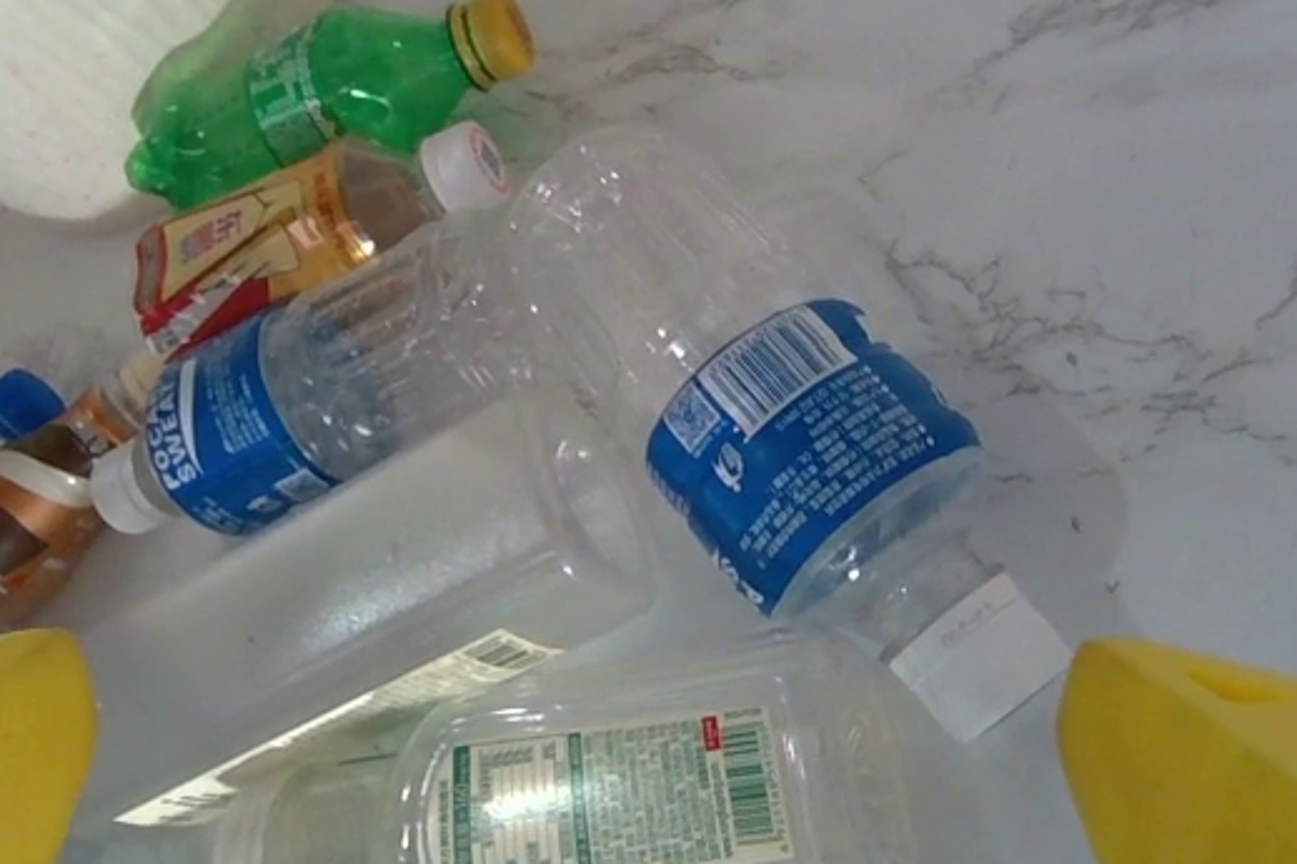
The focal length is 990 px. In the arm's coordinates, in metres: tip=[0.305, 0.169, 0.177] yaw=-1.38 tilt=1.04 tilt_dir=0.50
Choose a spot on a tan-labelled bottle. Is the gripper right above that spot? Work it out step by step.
Tan-labelled bottle: at (309, 214)
Going straight down, the gripper lands at: (861, 786)
Error right in the picture ~ -0.147 m
Error up in the picture ~ 0.169 m
Picture right, in the arm's axes = (cos(yaw), sin(yaw)) = (cos(-1.38), sin(-1.38)) = (0.190, -0.982)
Picture up, in the arm's axes = (-sin(yaw), cos(yaw)) = (0.982, 0.190)
Move = error right * picture right + error up * picture up = -0.147 * (0.190, -0.982) + 0.169 * (0.982, 0.190) = (0.138, 0.176) m
Goal = tip + move = (0.305, 0.169) + (0.138, 0.176) = (0.443, 0.345) m
Distance to move = sqrt(0.138**2 + 0.176**2) = 0.224 m
Lined up (within 0.02 m)? 0.224 >= 0.02, so no
